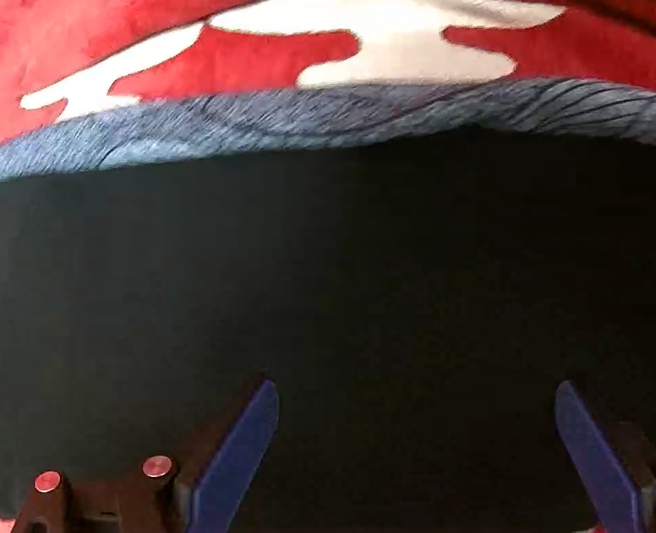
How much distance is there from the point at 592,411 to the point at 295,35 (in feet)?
0.672

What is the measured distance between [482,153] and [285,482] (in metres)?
0.161

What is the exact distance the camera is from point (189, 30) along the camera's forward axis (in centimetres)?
20.3

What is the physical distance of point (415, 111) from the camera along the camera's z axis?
0.557 feet

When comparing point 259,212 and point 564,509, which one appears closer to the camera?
point 564,509

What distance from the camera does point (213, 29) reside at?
19.9 centimetres

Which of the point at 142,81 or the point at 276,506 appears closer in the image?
the point at 276,506

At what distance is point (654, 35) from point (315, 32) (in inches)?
7.54

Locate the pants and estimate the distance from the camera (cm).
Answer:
(413, 293), 15.9 cm

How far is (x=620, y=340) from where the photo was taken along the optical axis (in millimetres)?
139

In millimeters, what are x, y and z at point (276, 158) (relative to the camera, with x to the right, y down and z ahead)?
(-24, -48, 185)

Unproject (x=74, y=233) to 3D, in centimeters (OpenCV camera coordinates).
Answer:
(-14.3, -1.8, 20.3)

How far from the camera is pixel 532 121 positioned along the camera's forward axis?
16.6cm

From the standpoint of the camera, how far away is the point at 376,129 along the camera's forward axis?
0.174m

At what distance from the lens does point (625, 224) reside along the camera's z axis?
150mm

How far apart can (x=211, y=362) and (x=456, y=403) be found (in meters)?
0.100

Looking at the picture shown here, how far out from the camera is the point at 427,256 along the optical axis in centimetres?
16.2
